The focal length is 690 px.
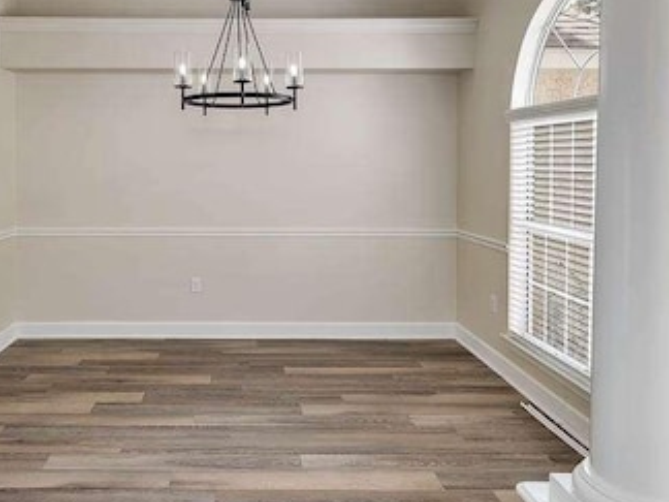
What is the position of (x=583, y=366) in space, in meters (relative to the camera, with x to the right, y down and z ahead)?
(1.25, 0.58, 3.81)

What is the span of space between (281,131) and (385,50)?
98 centimetres

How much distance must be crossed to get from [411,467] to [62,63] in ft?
11.8

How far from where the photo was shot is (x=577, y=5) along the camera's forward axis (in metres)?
3.92

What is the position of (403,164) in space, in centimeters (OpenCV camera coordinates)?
(52, -69, 548)

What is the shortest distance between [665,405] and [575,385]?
2.18 m

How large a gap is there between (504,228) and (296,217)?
161 centimetres

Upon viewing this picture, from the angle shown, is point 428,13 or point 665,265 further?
point 428,13

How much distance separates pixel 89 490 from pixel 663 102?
101 inches

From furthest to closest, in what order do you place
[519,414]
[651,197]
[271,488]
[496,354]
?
[496,354] > [519,414] > [271,488] > [651,197]

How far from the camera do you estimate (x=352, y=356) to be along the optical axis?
16.8 feet

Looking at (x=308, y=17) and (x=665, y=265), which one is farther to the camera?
(x=308, y=17)

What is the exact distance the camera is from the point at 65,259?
17.1 feet

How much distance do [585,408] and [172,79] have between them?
3.54m

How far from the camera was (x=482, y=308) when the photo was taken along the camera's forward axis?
5.14 metres

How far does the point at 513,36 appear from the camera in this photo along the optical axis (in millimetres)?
4381

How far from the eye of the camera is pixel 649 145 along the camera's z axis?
1607 mm

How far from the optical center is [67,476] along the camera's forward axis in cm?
302

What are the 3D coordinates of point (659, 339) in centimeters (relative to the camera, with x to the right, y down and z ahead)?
(71, 19, 166)

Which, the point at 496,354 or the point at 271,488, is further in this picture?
the point at 496,354

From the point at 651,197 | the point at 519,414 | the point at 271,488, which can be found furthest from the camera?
the point at 519,414

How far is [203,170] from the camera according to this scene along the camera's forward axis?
530 centimetres

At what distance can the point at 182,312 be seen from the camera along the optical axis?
543 centimetres
